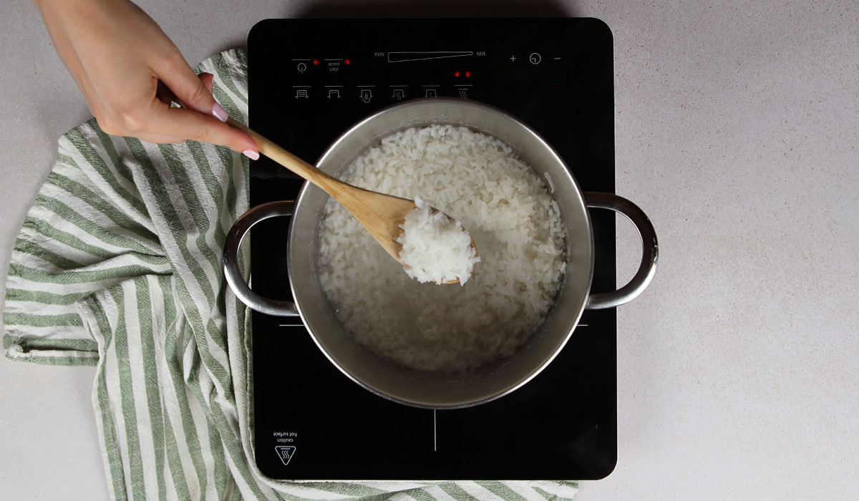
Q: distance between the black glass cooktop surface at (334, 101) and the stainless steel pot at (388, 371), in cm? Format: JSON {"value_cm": 21.4}
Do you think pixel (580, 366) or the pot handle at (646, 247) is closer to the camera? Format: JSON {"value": "pot handle at (646, 247)"}
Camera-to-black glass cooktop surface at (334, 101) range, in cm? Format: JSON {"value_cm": 57.9}
